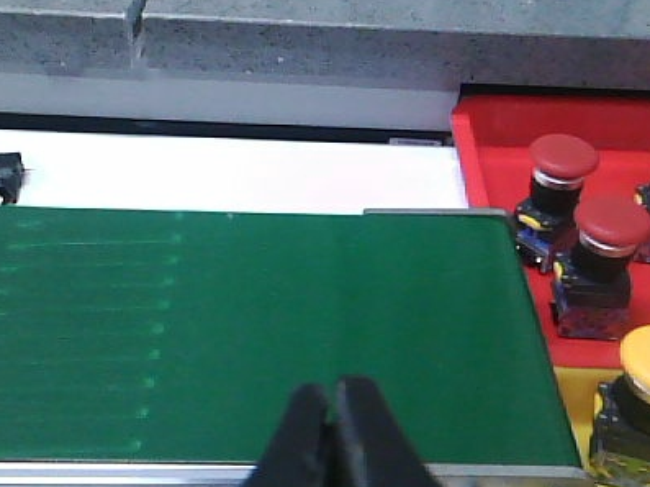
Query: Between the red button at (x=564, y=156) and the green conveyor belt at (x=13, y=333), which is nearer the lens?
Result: The green conveyor belt.
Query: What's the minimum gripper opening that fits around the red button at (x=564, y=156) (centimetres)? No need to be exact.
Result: 4 cm.
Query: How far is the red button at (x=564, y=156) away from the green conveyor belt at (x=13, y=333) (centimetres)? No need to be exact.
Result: 29 cm.
